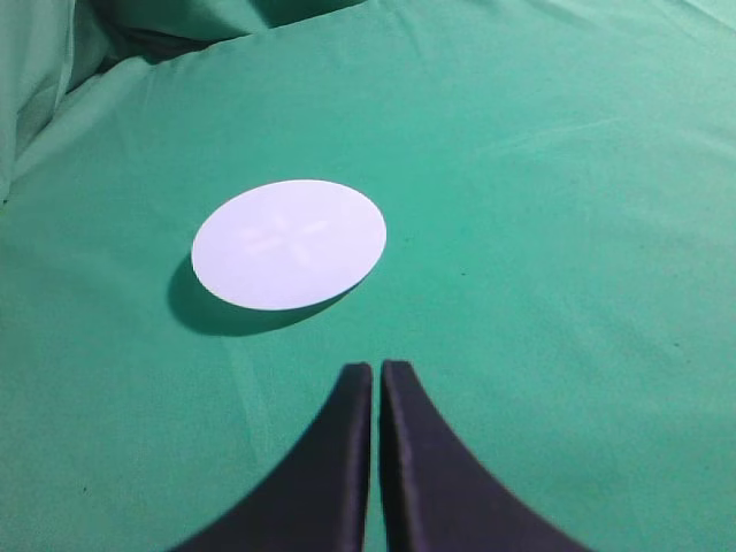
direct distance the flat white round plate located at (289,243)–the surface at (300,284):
0.038 metres
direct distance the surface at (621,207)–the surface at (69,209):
0.391 metres
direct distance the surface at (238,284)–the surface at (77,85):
0.447 metres
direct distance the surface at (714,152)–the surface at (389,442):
0.328 metres
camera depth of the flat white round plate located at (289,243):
0.342 metres
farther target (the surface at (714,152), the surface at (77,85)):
the surface at (77,85)
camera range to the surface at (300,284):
0.315 metres
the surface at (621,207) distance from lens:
0.317 metres
